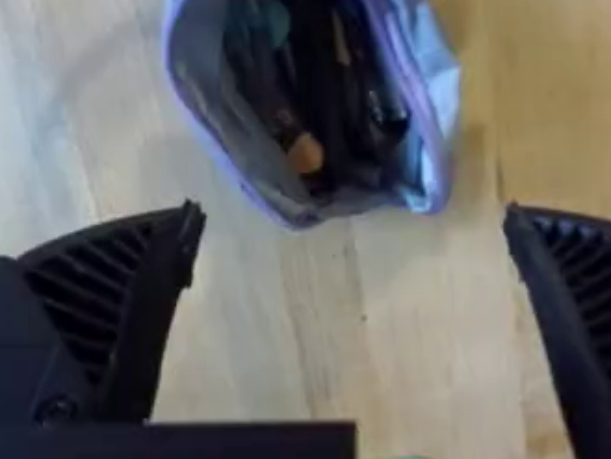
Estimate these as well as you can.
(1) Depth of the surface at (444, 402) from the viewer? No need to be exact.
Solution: 0.45 m
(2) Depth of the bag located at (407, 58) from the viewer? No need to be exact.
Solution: 0.28 m
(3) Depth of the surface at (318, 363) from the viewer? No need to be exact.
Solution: 0.43 m
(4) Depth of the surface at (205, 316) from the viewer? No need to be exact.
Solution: 0.41 m
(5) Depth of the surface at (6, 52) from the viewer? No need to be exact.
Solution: 0.35 m
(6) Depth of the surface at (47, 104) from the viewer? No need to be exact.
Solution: 0.36 m
